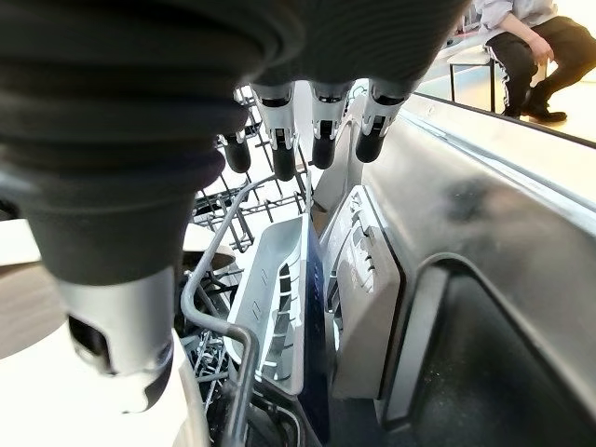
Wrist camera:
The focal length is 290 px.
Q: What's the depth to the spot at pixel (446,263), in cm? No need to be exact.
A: 15 cm or so.
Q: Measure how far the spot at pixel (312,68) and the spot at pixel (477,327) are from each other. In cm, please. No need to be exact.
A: Around 12 cm, point to point.
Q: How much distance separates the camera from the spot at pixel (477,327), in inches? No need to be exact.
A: I'd estimate 5 in.
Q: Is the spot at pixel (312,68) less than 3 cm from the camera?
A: no
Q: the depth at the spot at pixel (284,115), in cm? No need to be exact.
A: 14 cm or so.
